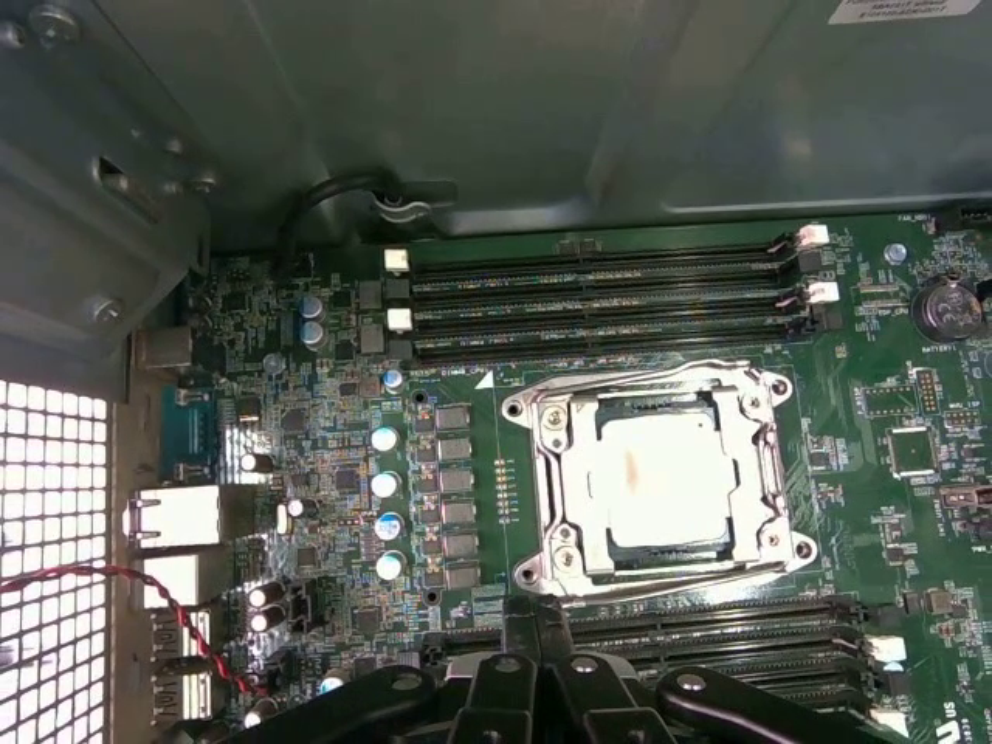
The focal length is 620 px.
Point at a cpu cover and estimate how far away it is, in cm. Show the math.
Pixel: (768, 467)
Endpoints: (534, 494), (781, 468)
Apparent size = sqrt((781 - 534)**2 + (494 - 468)**2) = 248 px
Actual size ~ 8.4 cm
Distance from the camera = focal length * actual size / apparent size = 620 * 8.4 / 248 = 21.0 cm
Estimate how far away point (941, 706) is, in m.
0.202
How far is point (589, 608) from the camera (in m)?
0.201
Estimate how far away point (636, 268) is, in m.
0.220
